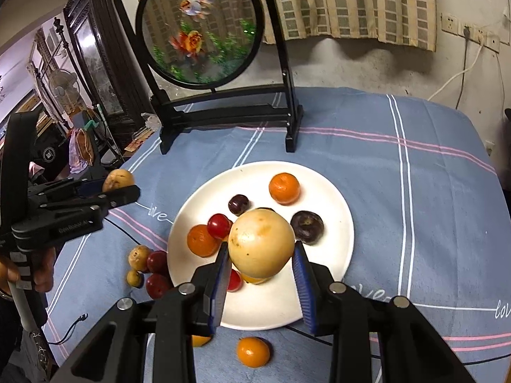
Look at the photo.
1. A laser rangefinder at the camera fires one pulse that strikes both the smaller orange fruit near 253,352 and the pale yellow round fruit near 261,237. Does the reflection off the smaller orange fruit near 253,352 come back earlier?
No.
2. A graduated filter darkens the photo progressively toward its top edge. Which of the smaller orange fruit near 253,352 or the pale yellow round fruit near 261,237 gets darkened more?
The pale yellow round fruit.
3. With +z pointing forward from the camera, does the pale yellow round fruit near 261,237 have the greater z coordinate compared with the smaller orange fruit near 253,352?
No.
